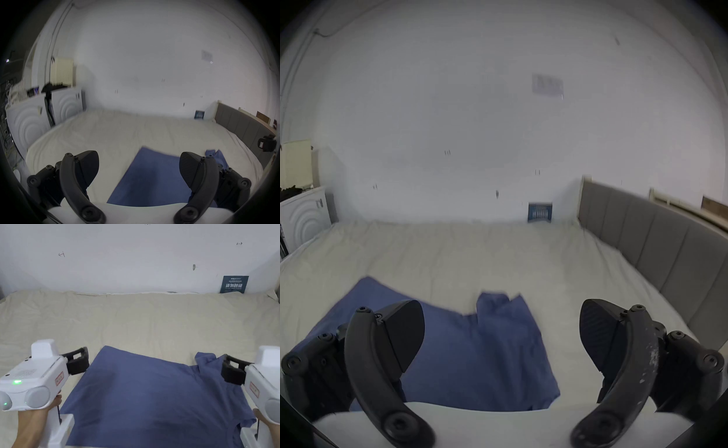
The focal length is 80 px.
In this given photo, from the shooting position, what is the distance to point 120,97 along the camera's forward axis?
1.18m

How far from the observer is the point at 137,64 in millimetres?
1008

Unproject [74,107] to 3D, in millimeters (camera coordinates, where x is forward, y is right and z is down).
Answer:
(976, -981, -78)

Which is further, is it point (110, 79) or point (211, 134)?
point (110, 79)

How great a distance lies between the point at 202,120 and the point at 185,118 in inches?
11.48

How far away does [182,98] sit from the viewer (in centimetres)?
106.9

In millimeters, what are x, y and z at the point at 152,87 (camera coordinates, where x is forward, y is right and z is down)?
(1082, 160, -333)

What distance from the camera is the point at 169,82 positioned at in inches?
40.42

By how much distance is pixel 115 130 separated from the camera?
2.200ft

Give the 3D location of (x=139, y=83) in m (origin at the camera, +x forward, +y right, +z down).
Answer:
(1.088, -0.015, -0.397)

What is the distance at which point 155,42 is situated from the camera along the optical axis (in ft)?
2.83

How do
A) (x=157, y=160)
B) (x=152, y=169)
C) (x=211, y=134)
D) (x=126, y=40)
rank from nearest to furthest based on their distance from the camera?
(x=152, y=169)
(x=157, y=160)
(x=211, y=134)
(x=126, y=40)

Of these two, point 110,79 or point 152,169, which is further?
point 110,79

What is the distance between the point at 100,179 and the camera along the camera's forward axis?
267 millimetres

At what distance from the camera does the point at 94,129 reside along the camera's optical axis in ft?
2.08

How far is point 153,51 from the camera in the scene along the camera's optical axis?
91.5 centimetres

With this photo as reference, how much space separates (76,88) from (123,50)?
2.952 feet

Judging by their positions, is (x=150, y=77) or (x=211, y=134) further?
(x=150, y=77)

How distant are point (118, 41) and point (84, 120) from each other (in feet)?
3.85

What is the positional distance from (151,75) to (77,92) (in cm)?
113.3

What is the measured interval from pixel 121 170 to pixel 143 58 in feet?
3.94

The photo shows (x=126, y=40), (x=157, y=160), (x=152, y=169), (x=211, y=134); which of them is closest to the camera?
(x=152, y=169)

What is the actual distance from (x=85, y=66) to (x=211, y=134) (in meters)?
2.02
